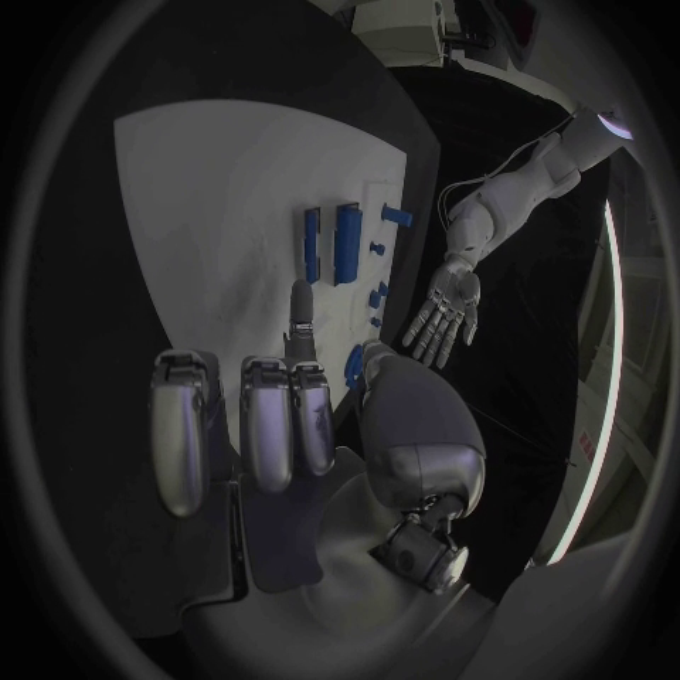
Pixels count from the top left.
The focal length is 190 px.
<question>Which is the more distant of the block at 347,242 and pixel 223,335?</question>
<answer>The block at 347,242 is farther.</answer>
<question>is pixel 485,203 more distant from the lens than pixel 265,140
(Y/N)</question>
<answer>Y.</answer>
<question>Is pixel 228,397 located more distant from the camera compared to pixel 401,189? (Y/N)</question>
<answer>N.</answer>
